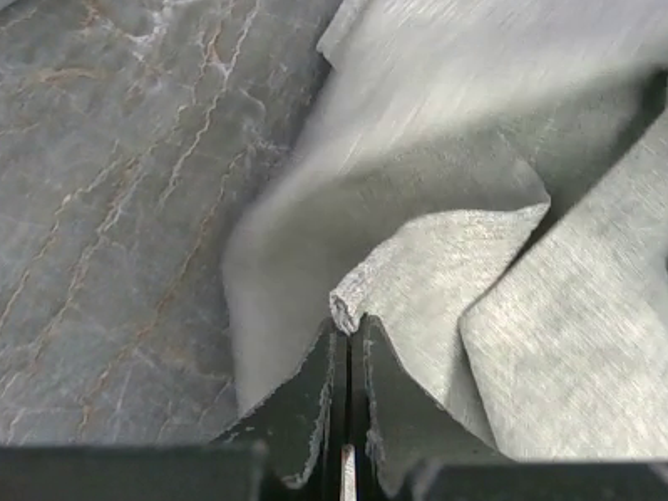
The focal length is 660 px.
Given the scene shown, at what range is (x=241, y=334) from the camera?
0.236 metres

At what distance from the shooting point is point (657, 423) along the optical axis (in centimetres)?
23.2

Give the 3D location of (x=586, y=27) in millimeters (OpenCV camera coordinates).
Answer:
(96, -85, 246)

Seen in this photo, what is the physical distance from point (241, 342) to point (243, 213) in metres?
0.049

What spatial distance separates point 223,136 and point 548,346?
144 millimetres

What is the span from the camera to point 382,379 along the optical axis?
0.104 meters

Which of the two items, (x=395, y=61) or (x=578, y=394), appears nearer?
(x=578, y=394)

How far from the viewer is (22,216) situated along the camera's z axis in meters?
0.238

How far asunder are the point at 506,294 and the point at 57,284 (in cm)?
15.9

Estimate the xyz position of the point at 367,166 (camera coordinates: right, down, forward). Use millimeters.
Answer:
(12, -30, 238)

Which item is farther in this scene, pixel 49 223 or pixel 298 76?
pixel 298 76

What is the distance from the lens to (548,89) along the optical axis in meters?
0.239

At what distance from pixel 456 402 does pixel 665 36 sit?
15.7 centimetres

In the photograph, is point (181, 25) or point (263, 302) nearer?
point (263, 302)

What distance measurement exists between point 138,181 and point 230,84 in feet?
0.170

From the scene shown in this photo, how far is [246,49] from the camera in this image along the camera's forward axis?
26.0 centimetres

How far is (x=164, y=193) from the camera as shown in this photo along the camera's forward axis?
24.7 centimetres

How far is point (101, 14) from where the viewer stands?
9.91 inches

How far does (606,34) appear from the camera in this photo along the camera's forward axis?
0.240 metres

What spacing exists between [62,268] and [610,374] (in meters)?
0.200

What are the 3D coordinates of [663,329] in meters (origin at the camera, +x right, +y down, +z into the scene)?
(0.121, 0.029, 0.236)
